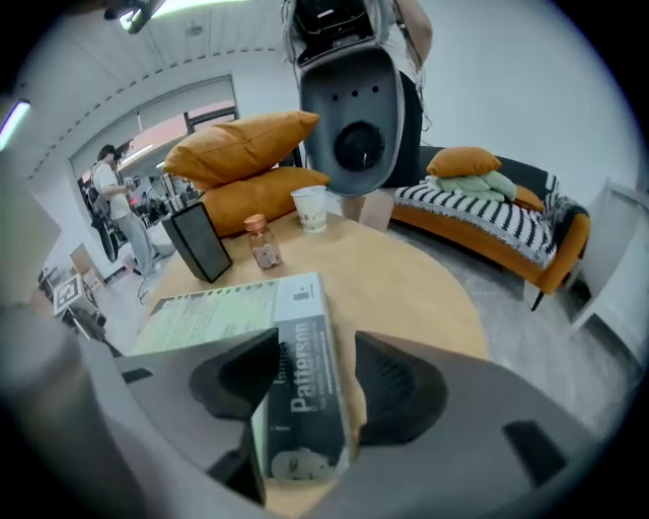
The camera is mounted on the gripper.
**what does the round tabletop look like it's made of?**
light wood, or a wood-look laminate

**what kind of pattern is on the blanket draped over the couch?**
black and white stripes

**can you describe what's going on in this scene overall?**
a gripper is reaching over a round table that holds a thick book, a small bottle, a dark rectangular object, a paper cup and some orange cushions. behind it there's a couch with a blanket and more cushions, and someone is standing close to the table by a large grey piece of equipment. another person is standing further back on the left, near some cluttered gear.

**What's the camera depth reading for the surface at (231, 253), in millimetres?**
314 millimeters or so.

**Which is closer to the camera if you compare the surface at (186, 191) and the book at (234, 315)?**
Going with the book at (234, 315).

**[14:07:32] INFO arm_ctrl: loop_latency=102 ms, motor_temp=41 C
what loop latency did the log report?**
102 ms

